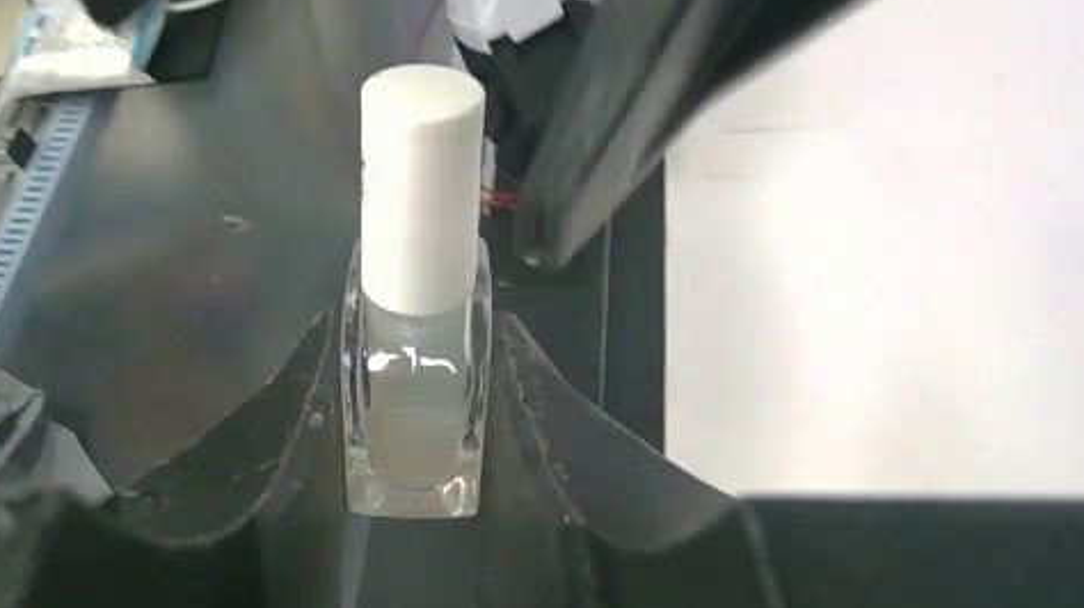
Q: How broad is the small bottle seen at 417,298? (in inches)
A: Looks like 0.8 in.
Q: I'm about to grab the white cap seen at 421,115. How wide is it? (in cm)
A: About 1.5 cm across.
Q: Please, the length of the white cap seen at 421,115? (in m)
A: 0.032 m or so.
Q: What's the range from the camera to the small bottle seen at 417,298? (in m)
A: Maybe 0.116 m.
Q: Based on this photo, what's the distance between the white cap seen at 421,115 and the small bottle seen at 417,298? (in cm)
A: Close to 2.6 cm.
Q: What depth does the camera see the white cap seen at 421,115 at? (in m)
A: It's 0.104 m away.
